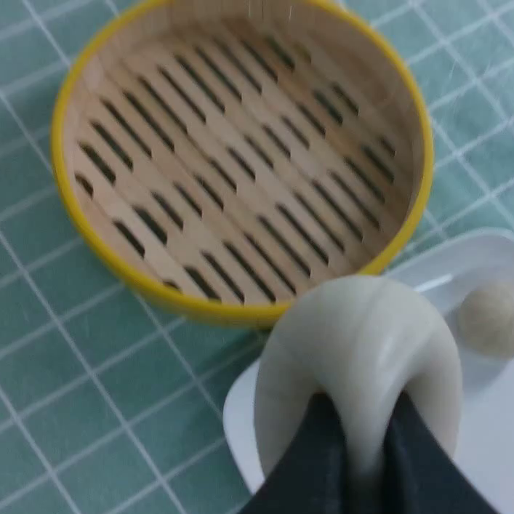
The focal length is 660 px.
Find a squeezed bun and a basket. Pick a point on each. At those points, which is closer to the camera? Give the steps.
Squeezed bun: at (359, 342), depth ≈ 10.7 cm
Basket: at (239, 145), depth ≈ 42.4 cm
Compare the depths: 10.7 < 42.4
Closer: squeezed bun
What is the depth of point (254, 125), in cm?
42.9
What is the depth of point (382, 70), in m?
0.426
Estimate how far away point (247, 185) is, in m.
0.419
